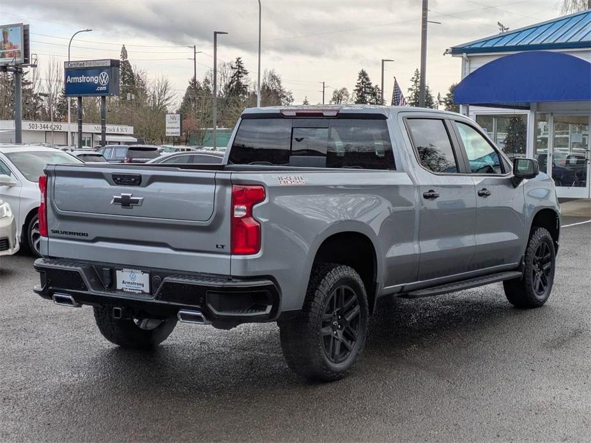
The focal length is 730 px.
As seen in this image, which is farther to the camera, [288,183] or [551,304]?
[551,304]

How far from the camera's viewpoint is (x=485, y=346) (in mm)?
6207

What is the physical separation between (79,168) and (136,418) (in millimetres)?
1726

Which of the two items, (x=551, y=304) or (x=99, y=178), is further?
(x=551, y=304)

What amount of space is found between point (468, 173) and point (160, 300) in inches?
128

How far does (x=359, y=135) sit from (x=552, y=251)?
3075 mm

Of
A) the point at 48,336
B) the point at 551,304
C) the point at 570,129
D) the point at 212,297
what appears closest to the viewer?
the point at 212,297

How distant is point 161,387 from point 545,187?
4.72 m

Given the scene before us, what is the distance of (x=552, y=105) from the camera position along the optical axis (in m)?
21.5

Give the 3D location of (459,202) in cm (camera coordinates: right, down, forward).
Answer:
(142, -16, 633)

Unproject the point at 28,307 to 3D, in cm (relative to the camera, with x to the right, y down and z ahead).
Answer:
(-275, 88, 755)

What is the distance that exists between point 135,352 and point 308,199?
83.7 inches

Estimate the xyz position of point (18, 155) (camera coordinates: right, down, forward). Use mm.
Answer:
(-4307, -1027, 11406)

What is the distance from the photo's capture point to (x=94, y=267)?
4.91m

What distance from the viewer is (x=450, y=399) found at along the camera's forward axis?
484 centimetres

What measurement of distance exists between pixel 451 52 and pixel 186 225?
19906mm

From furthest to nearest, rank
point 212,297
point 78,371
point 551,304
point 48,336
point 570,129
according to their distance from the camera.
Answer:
point 570,129 > point 551,304 > point 48,336 > point 78,371 > point 212,297

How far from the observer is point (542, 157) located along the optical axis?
22.0 m

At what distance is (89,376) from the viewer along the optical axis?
17.3 ft

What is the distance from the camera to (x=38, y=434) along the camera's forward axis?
167 inches

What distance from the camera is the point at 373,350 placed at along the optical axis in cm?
605

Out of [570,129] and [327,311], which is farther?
[570,129]

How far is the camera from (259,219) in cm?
444
